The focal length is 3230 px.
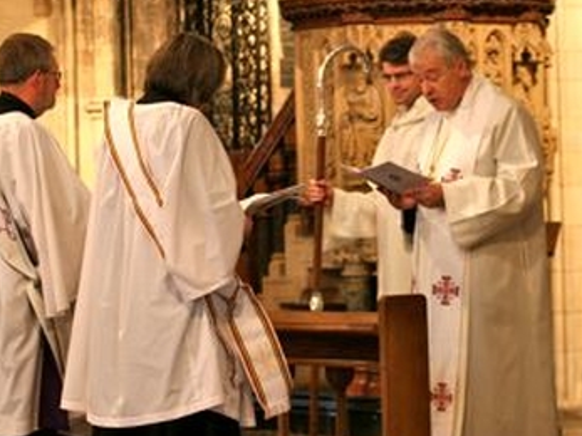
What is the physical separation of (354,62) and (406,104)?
166 inches

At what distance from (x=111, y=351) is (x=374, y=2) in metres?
6.86

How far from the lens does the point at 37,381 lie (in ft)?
34.8

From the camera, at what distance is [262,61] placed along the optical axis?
2473 centimetres

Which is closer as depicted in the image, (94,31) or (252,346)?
(252,346)

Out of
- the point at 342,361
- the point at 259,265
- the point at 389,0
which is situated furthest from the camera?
the point at 259,265

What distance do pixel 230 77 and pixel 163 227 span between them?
15654 mm

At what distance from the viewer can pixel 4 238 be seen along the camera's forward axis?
10529 mm

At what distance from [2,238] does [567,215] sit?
8.12 metres

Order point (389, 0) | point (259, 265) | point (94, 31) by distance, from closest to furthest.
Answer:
point (389, 0)
point (259, 265)
point (94, 31)

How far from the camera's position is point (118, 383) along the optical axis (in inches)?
371

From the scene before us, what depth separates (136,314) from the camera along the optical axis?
30.8ft

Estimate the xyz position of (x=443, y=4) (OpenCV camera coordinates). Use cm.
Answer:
(76, -107, 1612)

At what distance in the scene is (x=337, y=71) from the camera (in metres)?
16.3

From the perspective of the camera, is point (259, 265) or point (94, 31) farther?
point (94, 31)

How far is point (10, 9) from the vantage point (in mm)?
24982

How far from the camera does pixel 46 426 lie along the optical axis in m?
10.7

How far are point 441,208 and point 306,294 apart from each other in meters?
7.12

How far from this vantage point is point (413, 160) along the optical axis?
36.2ft

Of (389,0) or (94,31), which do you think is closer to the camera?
(389,0)

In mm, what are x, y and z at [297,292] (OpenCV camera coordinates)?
(37, 410, 17761)

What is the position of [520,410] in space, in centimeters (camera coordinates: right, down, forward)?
(75, 63, 1061)

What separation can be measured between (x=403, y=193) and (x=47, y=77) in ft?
4.07
